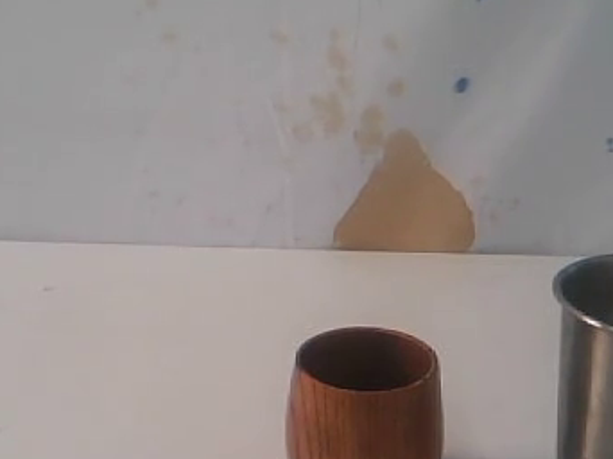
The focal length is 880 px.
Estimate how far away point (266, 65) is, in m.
0.646
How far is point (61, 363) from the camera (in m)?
0.564
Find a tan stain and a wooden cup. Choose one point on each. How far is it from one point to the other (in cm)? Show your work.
Tan stain: pixel (409, 207), depth ≈ 68.3 cm
Wooden cup: pixel (364, 404), depth ≈ 39.2 cm
Gap in the image plane ≈ 14.8 cm
Depth gap = 68.3 - 39.2 = 29.1 cm
Total distance = √(gap in the image plane² + depth gap²) = √(14.8² + 29.1²) = 32.6 cm
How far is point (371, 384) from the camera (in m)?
0.449
